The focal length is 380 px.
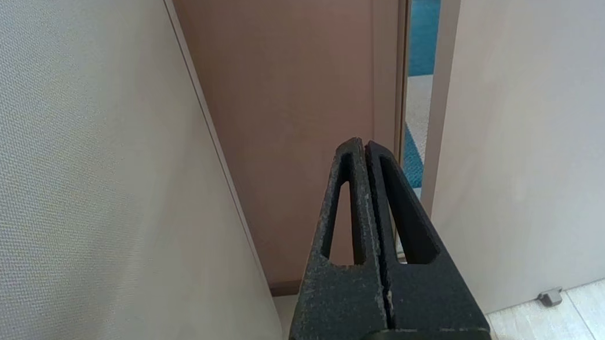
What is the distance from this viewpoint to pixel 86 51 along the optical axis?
272 millimetres

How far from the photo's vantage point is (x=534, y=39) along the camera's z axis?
39.7 centimetres

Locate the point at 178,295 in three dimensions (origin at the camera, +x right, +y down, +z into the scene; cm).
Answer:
(-12.1, 12.4, 38.2)

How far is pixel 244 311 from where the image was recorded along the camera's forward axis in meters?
0.608

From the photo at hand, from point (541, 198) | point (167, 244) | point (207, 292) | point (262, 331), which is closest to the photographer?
point (167, 244)

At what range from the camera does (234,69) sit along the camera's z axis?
1.900ft

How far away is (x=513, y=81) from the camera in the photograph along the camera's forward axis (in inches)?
16.90

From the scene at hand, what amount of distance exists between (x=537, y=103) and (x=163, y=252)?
0.462m

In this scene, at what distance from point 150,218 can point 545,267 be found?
2.551 ft

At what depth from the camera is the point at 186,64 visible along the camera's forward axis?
18.29 inches

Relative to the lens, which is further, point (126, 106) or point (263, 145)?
point (263, 145)

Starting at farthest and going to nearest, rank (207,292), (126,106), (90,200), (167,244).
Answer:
(207,292) → (167,244) → (126,106) → (90,200)

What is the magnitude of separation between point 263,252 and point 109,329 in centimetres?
62.7

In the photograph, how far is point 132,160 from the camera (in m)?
0.321

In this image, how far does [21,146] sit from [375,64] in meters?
0.481

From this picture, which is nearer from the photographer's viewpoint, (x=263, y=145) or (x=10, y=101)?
(x=10, y=101)

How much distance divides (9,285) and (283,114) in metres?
0.481

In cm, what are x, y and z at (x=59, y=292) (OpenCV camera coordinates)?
(-14.0, 7.1, 22.9)

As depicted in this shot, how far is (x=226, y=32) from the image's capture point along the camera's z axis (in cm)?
54.1

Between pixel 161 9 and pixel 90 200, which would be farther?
pixel 161 9

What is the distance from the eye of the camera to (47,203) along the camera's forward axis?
0.226 metres

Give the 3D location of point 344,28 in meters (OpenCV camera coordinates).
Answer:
(0.061, -0.207, 0.550)

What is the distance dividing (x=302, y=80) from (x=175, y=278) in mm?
353
